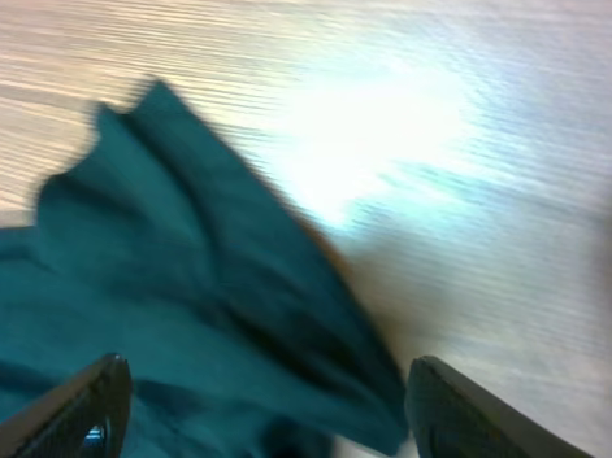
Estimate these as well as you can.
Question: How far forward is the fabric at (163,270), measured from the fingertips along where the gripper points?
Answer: roughly 18.4 cm

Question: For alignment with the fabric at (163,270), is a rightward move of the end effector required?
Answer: nope

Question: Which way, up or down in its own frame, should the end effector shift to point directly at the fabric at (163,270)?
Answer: down

